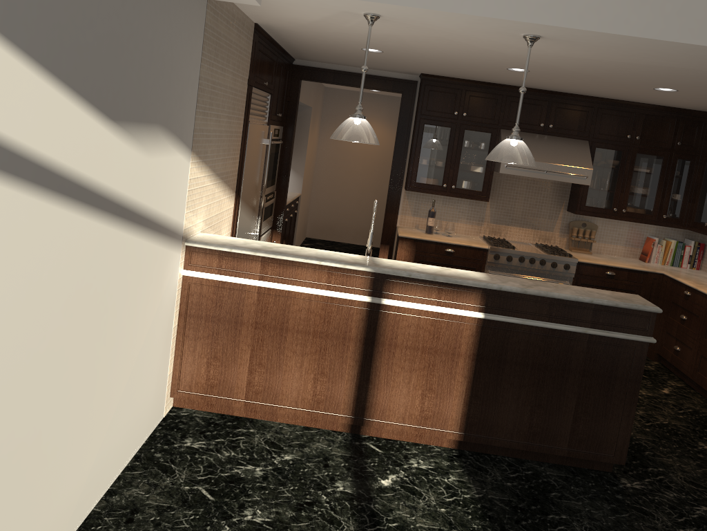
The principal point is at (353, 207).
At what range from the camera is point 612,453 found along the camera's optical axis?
12.2 feet

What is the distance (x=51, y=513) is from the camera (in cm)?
238

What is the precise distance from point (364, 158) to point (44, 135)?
854cm

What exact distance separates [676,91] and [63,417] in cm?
514

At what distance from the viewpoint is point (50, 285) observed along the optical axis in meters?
2.13

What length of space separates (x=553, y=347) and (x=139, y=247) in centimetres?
243

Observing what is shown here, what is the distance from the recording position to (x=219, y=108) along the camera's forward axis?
399 centimetres

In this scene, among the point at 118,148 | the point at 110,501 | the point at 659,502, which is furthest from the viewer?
the point at 659,502

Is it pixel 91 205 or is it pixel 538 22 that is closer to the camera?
pixel 91 205

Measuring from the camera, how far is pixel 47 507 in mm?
2347

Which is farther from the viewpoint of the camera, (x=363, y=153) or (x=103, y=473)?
(x=363, y=153)

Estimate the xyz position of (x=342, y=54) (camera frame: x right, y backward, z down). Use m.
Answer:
(-0.11, -5.84, -1.46)

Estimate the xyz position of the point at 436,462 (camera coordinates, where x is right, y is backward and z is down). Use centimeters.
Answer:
(49, -363, 151)

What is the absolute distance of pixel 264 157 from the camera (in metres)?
5.85

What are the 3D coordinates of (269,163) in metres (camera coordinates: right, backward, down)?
(-0.84, -6.13, -0.44)

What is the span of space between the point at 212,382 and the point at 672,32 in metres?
3.34

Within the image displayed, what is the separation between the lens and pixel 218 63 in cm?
383

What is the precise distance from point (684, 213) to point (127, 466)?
19.4 feet

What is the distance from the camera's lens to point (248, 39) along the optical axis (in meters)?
4.52

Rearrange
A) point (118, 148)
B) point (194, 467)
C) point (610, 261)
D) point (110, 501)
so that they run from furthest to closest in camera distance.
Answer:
point (610, 261) > point (194, 467) > point (110, 501) > point (118, 148)

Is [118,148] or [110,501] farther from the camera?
[110,501]

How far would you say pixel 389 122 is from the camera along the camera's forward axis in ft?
33.8

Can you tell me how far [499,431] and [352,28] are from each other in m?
2.85
